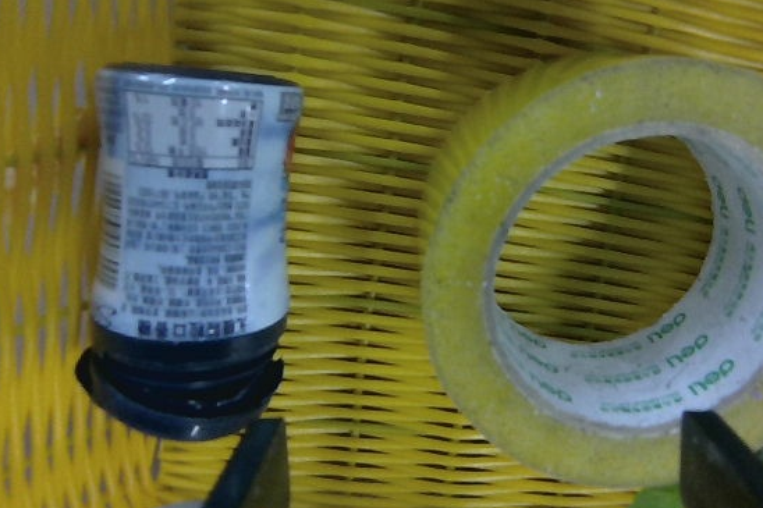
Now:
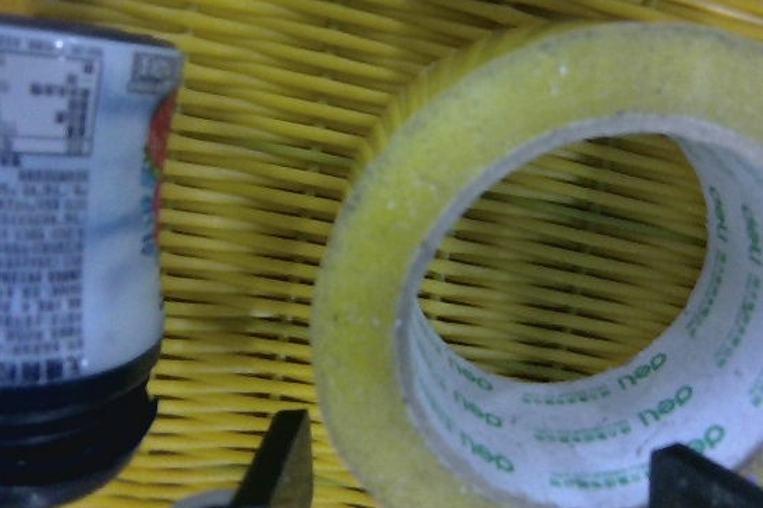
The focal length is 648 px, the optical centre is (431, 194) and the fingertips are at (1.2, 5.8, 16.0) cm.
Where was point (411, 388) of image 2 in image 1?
[495, 334]
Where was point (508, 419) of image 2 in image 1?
[562, 368]
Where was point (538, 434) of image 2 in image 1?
[587, 378]
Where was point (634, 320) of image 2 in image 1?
[651, 286]
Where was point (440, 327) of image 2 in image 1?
[498, 297]
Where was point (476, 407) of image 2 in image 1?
[537, 358]
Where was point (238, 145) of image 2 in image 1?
[332, 157]
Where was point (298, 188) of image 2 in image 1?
[379, 189]
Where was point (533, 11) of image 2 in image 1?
[563, 42]
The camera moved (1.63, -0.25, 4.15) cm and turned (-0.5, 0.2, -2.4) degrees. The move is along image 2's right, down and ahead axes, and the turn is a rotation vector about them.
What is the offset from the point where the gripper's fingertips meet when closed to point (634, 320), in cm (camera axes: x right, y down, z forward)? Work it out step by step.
Same point in image 1: (651, 286)
Lens distortion: small
Corrected for the turn = (651, 286) rotated by (0.5, -0.2, 2.4) degrees = (644, 289)
Disparity in y = 289 - 320 = -31 px
Pixels from centre = 289 - 194 = 95 px
Depth = (focal length × move down - pixels from centre × move ahead) / disparity = (648 × (-0.25) - 95 × 4.15) / (-31) = (-162 - 394.25) / (-31) = -556.25 / (-31) = 17.9 cm
Right of the camera = (x - centre x) × depth / focal length = (634 - 431) × 17.9 / 648 = 5.6 cm
Down from the camera = (y - centre y) × depth / focal length = (320 - 194) × 17.9 / 648 = 3.5 cm
Offset = (right, down, depth) - fingertips = (5.6, 3.5, 17.9) - (1.2, 5.8, 16.0) = (4.4, -2.3, 1.9) cm
Between the fingers? no
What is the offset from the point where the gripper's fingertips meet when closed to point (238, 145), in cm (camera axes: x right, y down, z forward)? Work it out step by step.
Same point in image 1: (332, 157)
Lens distortion: small
Corrected for the turn = (332, 157) rotated by (0.5, -0.2, 2.4) degrees = (331, 147)
Disparity in x = 331 - 238 = 93 px
Pixels from centre = 331 - 431 = -100 px
Depth = (focal length × move right - pixels from centre × move ahead) / disparity = (648 × 1.63 - (-100) × 4.15) / 93 = (1056.24 - (-415)) / 93 = 1471.24 / 93 = 15.8 cm
Right of the camera = (x - centre x) × depth / focal length = (238 - 431) × 15.8 / 648 = -4.7 cm
Down from the camera = (y - centre y) × depth / focal length = (145 - 194) × 15.8 / 648 = -1.2 cm
Offset = (right, down, depth) - fingertips = (-4.7, -1.2, 15.8) - (1.2, 5.8, 16.0) = (-5.9, -7.0, -0.2) cm
Between the fingers? no
